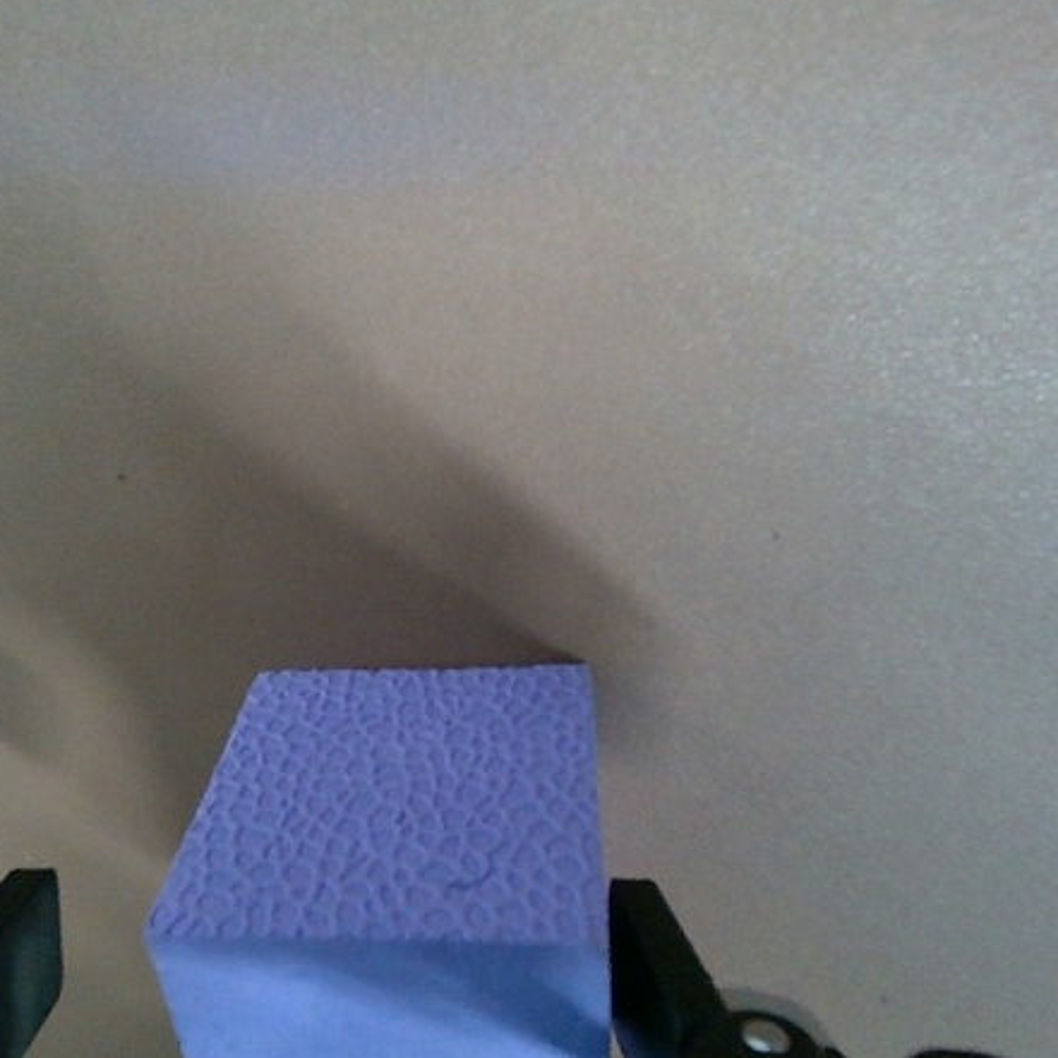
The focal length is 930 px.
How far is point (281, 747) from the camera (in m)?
0.15
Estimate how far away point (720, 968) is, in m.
0.19
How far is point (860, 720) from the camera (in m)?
0.16
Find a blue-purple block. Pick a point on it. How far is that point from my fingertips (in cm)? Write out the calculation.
Where the fingertips would meet: pixel (335, 923), depth ~ 16.4 cm
Blue-purple block: pixel (377, 922), depth ~ 11.4 cm
Ahead = object depth - fingertip depth = 11.4 - 16.4 = -5.0 cm
Right of the fingertips ~ 0.8 cm
Down from the fingertips ~ -1.9 cm
Distance = sqrt(ahead**2 + right**2 + down**2) = sqrt((-5.0)**2 + 0.8**2 + (-1.9)**2) = 5.4 cm
